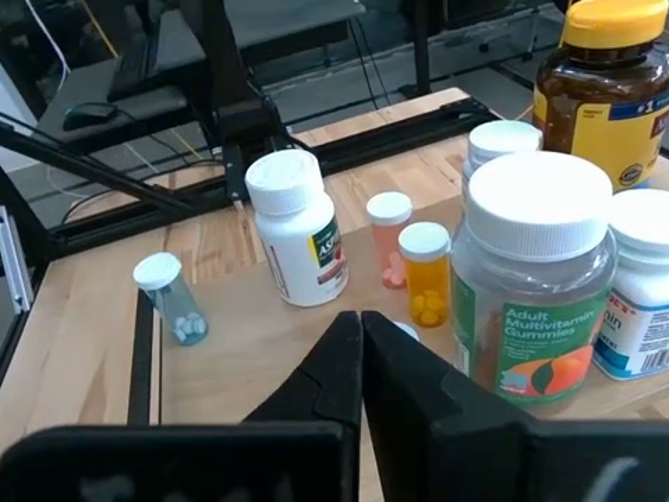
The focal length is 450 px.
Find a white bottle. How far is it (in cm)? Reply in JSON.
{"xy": [662, 223], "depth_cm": 18.2}
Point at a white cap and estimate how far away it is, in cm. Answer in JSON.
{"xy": [538, 190], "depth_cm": 16.2}
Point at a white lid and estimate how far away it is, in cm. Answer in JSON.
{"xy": [423, 239], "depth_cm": 23.6}
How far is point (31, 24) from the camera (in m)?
3.20
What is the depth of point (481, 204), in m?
0.16
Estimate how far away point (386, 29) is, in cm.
342.4
